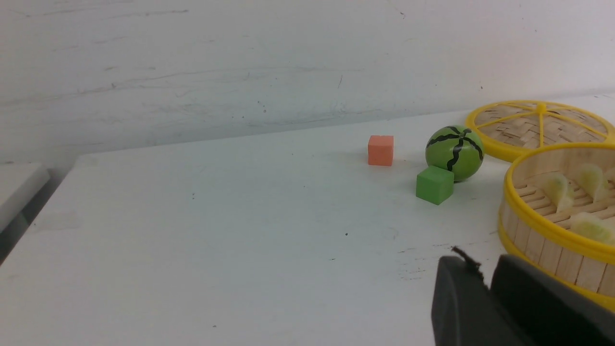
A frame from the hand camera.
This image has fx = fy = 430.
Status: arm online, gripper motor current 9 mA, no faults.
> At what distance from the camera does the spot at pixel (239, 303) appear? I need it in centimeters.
43.3 centimeters
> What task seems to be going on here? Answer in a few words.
Moving objects around a tabletop
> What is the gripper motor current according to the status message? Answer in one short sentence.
The gripper motor current is 9 mA.
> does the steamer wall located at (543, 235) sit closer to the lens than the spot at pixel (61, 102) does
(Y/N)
Y
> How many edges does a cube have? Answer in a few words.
Twelve edges
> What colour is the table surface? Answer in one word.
White
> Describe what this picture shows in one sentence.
A dark gripper reaches over a white table that holds an orange block, a green block, a round striped green object and a yellow-rimmed steamer basket with pale items inside.
